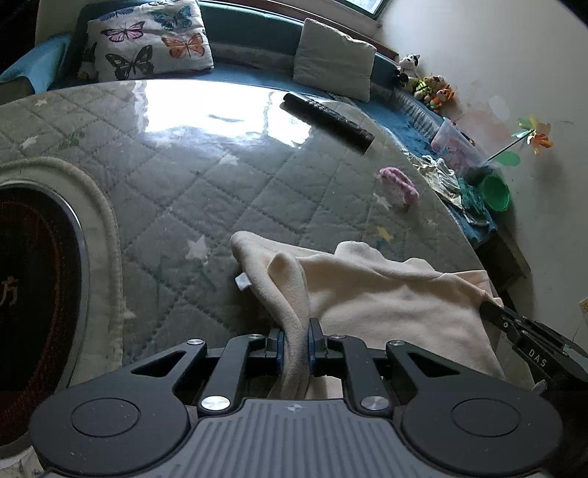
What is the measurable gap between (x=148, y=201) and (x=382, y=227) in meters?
0.241

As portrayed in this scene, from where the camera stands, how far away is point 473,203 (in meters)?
1.199

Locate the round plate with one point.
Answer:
[32, 293]

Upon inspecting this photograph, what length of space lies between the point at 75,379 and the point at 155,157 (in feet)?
0.678

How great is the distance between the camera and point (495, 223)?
4.303 feet

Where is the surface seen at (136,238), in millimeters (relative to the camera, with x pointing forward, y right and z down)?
(178, -118, -14)

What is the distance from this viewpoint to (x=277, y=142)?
31.7cm

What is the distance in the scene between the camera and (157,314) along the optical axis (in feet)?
0.511

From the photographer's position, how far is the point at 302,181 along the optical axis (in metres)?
0.288

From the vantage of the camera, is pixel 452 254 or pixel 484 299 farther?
pixel 452 254

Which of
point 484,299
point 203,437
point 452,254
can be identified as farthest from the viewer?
point 452,254

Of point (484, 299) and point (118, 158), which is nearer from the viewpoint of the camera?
point (118, 158)

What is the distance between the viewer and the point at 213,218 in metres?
0.215

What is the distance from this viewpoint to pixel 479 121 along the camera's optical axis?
4.614 ft

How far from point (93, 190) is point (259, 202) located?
0.154 meters

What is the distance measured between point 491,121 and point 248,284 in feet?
6.559

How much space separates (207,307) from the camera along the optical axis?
0.172 metres

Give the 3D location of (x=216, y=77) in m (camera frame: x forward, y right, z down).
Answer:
(1.096, -0.394, -0.894)
